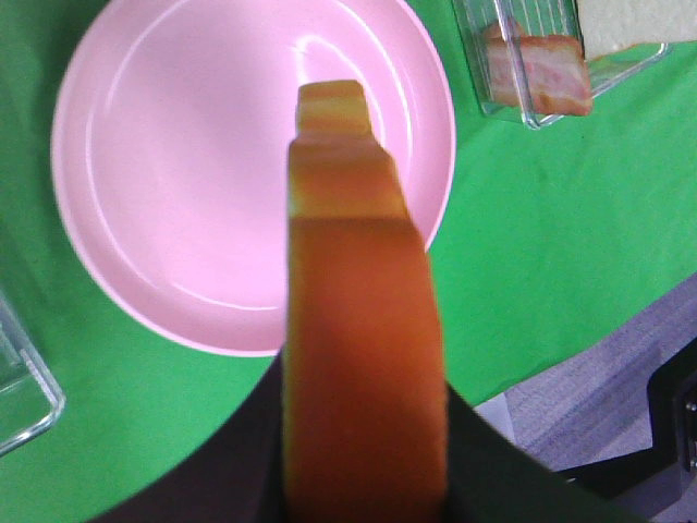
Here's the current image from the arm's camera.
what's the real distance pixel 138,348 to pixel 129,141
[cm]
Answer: 10.8
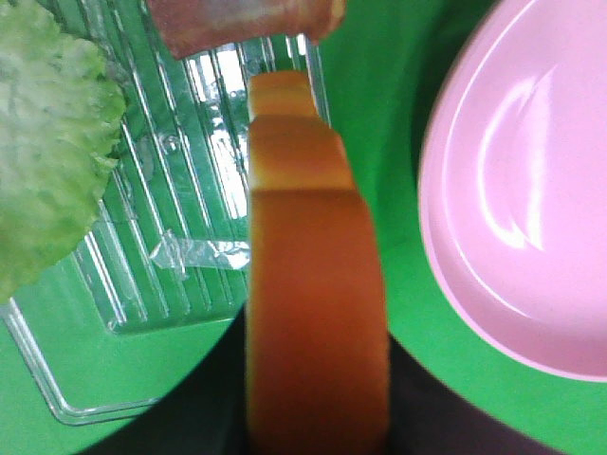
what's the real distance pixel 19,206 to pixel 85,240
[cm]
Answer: 4.3
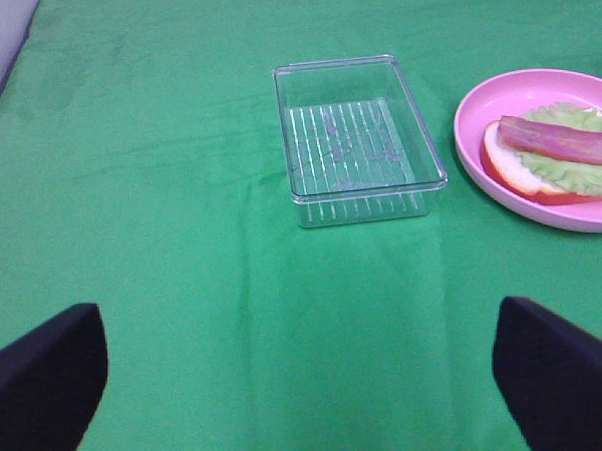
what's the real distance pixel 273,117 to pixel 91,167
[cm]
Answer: 19.6
